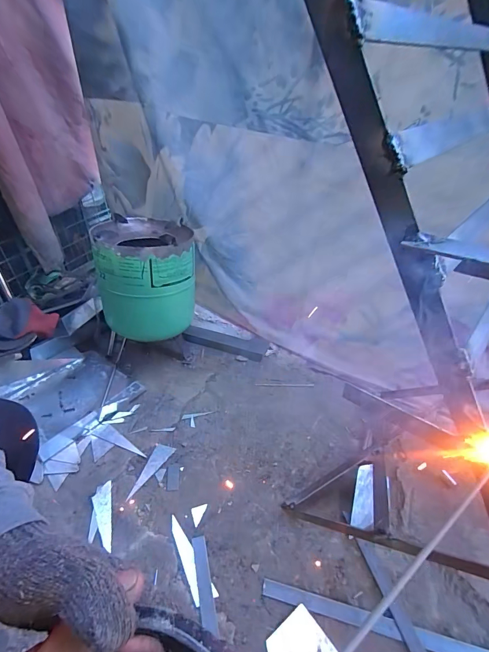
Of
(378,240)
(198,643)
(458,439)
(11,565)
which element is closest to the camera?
(198,643)

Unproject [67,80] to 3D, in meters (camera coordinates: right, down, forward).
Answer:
(-0.526, -0.713, 1.041)

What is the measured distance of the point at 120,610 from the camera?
14.6 cm

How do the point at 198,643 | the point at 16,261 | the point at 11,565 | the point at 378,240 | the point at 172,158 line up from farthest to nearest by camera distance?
the point at 16,261 > the point at 172,158 > the point at 378,240 > the point at 11,565 > the point at 198,643

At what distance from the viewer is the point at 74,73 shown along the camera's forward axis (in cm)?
103.1

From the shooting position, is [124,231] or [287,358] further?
[287,358]

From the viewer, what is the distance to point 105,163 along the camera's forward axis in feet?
3.525

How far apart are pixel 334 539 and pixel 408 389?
1.448ft

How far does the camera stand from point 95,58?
0.965 m

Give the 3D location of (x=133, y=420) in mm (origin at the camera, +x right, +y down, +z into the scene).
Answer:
(-277, 242, 775)

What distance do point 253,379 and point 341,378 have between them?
0.819 ft

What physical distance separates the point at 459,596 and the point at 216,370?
27.57 inches

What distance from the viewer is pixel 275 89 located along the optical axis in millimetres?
865

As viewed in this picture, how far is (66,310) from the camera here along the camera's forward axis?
2.946 ft

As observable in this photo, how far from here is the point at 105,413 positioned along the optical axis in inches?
30.57

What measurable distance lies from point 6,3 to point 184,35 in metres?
0.436

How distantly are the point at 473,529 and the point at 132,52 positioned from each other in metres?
1.300

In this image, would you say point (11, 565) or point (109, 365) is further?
point (109, 365)

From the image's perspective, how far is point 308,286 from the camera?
97.9 cm

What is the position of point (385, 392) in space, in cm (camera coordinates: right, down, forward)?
(37.7, 18.8, 87.1)

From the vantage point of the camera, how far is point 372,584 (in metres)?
0.507

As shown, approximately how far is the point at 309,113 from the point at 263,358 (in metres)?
0.633

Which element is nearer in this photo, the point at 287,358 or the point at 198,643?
the point at 198,643
